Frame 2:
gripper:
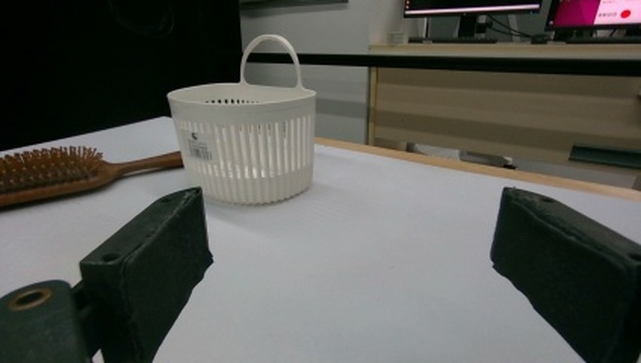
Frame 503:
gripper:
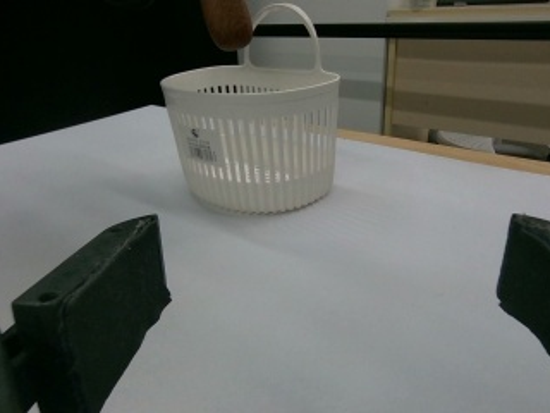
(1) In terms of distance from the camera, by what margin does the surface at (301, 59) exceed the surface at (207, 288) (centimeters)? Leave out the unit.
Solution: 136.7
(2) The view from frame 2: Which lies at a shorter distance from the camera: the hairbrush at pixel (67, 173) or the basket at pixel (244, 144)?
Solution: basket
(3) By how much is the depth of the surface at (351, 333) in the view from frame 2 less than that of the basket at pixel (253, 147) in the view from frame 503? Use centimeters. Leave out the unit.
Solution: 10.1
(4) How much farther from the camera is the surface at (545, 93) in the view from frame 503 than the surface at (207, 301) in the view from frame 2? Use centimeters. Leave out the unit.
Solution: 93.3
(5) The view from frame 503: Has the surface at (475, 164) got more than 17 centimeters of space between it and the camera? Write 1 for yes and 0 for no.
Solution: 1
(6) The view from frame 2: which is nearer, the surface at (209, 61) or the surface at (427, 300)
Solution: surface at (427, 300)
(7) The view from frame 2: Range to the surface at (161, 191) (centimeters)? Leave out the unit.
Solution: 36.1
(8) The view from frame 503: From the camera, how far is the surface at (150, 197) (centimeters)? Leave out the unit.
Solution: 36.0
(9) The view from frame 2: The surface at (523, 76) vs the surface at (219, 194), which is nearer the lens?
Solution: surface at (219, 194)
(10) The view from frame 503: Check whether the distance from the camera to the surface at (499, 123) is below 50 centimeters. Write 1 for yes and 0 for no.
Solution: 0
